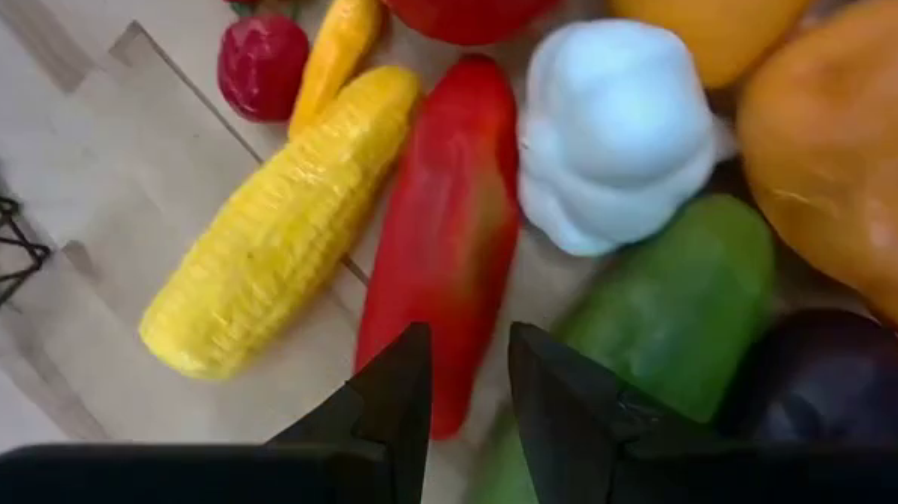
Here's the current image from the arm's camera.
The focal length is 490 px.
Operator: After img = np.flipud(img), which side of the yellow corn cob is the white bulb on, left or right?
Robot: Right.
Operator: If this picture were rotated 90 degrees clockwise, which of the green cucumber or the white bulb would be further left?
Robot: The green cucumber.
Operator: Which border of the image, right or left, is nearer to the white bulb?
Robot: Right.
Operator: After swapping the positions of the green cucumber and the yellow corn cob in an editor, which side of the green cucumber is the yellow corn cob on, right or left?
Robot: Right.
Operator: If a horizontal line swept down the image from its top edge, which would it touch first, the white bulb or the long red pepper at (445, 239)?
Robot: The white bulb.
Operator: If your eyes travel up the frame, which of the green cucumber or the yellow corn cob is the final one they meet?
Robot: The yellow corn cob.
